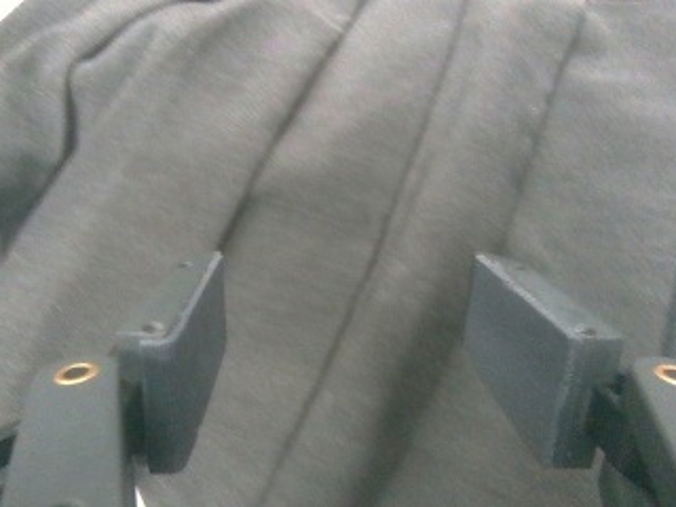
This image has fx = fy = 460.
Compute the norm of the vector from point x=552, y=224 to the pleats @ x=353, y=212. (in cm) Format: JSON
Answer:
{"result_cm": 7.4}
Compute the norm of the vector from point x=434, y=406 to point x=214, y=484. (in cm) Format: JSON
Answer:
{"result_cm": 7.9}
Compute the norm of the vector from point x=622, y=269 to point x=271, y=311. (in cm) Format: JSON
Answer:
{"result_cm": 12.5}
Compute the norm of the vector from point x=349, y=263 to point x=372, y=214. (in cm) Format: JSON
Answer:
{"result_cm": 2.2}
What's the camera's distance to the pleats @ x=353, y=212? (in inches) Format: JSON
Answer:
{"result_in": 7.0}
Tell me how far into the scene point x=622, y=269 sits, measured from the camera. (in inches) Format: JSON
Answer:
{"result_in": 6.6}
